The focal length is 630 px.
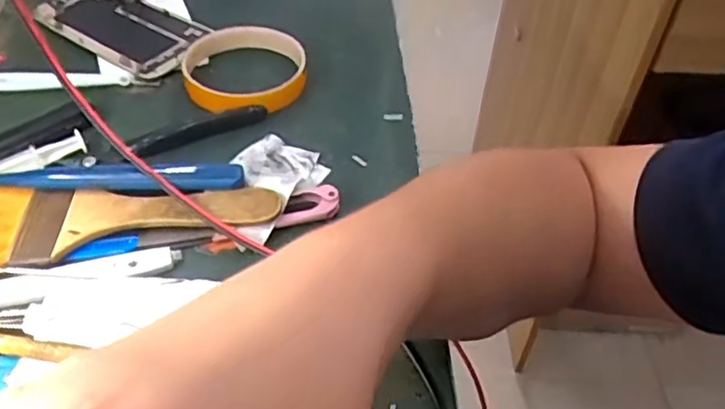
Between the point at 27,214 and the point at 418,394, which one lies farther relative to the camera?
the point at 27,214

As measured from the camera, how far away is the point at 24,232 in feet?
1.024

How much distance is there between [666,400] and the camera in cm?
108.3

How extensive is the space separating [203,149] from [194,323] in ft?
0.818

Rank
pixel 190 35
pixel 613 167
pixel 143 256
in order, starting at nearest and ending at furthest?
pixel 143 256 < pixel 613 167 < pixel 190 35

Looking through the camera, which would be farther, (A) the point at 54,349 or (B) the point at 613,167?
(B) the point at 613,167

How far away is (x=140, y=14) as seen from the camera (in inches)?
18.53

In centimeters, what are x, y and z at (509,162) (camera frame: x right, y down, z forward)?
(7.0, -2.0, 30.9)

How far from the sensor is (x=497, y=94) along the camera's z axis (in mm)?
1237

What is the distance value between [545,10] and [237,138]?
808 mm

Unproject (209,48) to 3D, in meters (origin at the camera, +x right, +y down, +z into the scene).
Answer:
(-0.109, -0.111, 0.440)

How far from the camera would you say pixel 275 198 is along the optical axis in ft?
1.079

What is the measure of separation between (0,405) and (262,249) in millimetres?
195

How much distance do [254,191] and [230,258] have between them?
0.037 meters

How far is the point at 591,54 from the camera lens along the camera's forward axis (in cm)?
81.8

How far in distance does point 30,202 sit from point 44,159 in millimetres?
35

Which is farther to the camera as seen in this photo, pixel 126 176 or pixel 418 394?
pixel 126 176

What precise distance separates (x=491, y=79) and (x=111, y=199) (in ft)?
3.205

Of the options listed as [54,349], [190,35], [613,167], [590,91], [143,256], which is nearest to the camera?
[54,349]

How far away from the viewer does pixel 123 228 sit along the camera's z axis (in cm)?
31.8

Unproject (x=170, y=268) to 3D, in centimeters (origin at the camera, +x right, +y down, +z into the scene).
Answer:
(-9.5, 3.2, 30.9)

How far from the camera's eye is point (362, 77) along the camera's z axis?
0.425 metres

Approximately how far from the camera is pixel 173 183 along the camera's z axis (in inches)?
12.87
